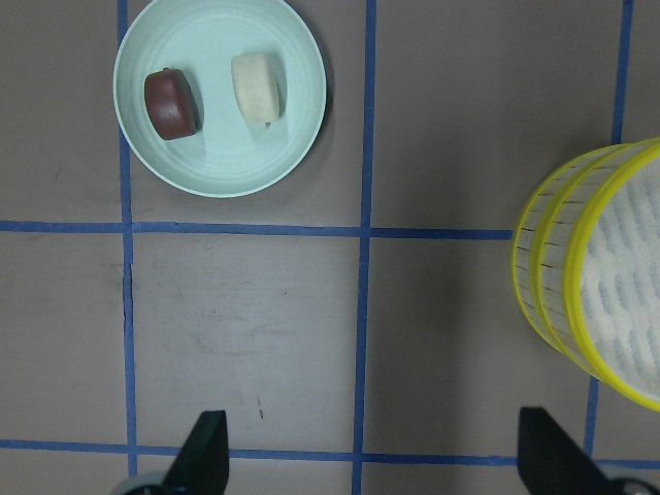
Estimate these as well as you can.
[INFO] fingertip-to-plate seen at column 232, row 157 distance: 361 mm.
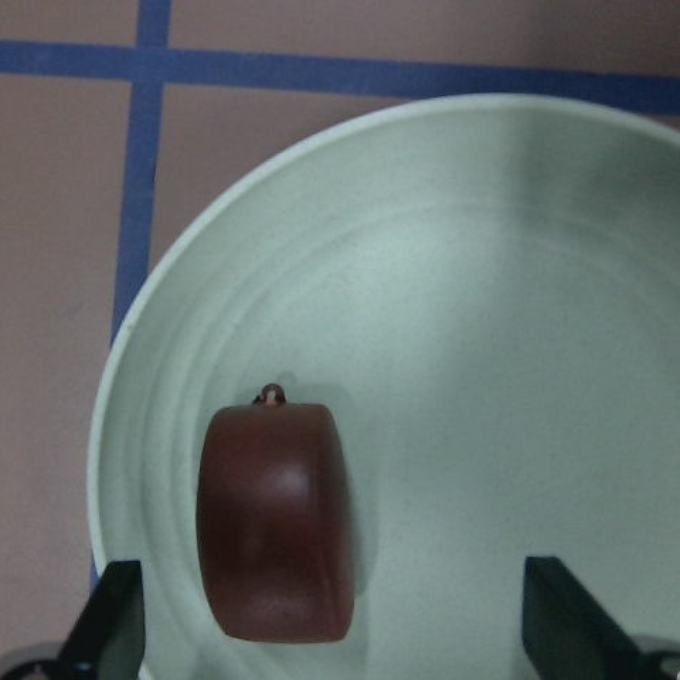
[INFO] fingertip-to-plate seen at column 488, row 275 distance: 88 mm.
